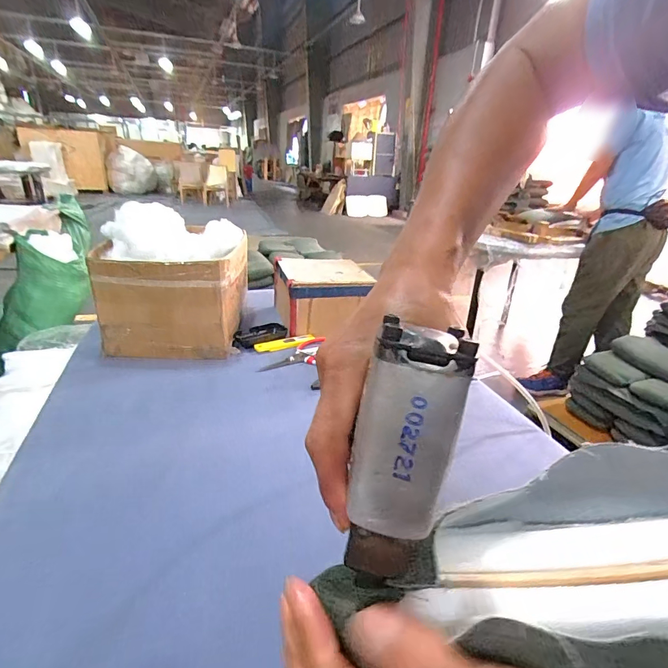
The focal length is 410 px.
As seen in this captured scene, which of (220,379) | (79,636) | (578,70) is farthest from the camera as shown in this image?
(220,379)

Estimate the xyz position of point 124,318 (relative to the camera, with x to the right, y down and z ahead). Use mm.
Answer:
(-385, -28, 749)

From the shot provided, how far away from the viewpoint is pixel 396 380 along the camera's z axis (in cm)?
16.5

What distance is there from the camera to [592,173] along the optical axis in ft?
6.946

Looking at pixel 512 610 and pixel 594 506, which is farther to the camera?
pixel 594 506

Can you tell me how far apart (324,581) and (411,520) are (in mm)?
67

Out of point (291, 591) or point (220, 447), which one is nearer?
point (291, 591)

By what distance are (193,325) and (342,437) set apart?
0.639m

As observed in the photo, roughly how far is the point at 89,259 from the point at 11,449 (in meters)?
0.854

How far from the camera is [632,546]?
219 mm

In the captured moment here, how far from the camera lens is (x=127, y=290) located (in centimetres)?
72.8

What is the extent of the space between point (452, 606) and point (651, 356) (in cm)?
197.8

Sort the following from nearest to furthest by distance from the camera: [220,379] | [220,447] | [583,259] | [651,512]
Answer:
[651,512] → [220,447] → [220,379] → [583,259]

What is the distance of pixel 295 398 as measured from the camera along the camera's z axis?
27.16 inches

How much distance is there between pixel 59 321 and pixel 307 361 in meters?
1.661

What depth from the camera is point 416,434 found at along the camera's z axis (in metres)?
0.168

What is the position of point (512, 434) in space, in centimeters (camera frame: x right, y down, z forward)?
(28.9, 16.3, 66.3)

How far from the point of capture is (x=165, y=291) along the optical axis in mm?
737

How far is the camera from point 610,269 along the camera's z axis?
6.581ft

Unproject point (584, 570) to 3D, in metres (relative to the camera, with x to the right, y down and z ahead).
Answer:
(0.131, 0.124, 0.214)

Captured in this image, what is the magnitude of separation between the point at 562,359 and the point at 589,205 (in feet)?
2.827

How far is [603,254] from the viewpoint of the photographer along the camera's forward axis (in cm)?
203.8
